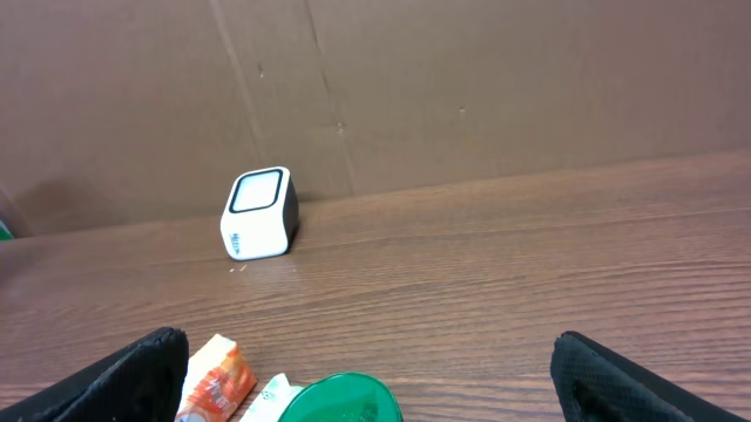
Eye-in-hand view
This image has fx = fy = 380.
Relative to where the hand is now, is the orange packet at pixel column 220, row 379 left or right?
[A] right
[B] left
[B] left
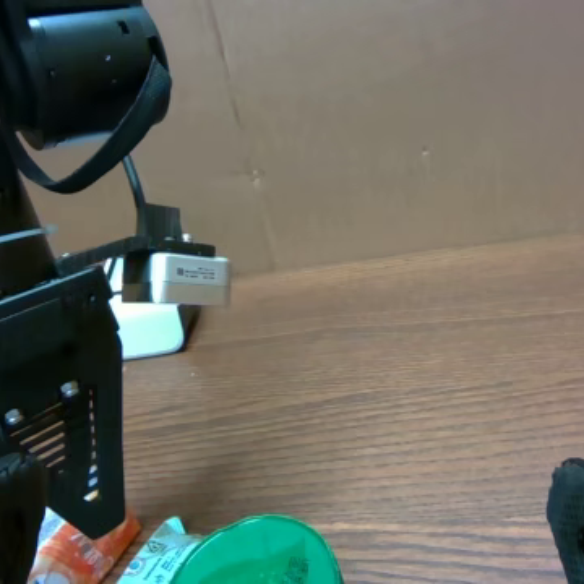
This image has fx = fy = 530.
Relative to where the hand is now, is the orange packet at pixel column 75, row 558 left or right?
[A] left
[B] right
[A] left
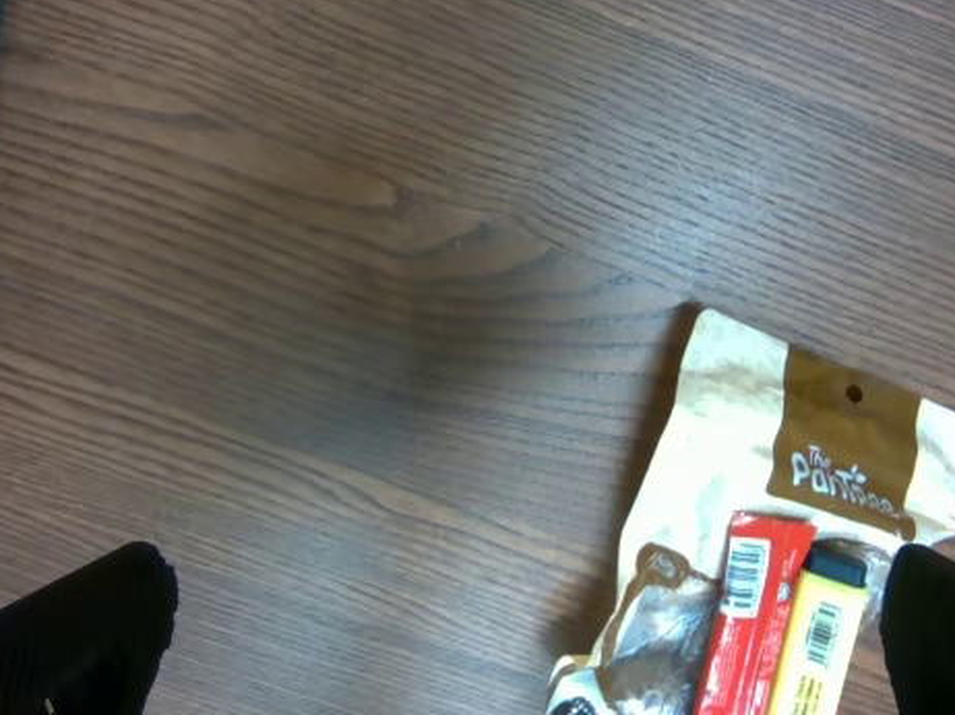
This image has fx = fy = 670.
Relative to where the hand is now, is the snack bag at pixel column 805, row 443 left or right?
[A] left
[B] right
[B] right
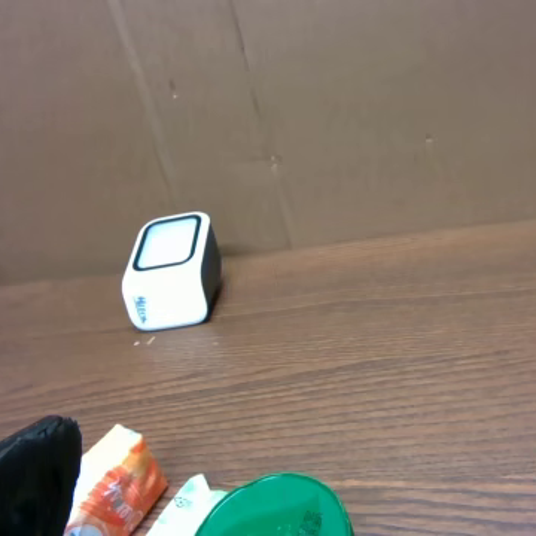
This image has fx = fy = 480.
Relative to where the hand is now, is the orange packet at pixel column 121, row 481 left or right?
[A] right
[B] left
[B] left
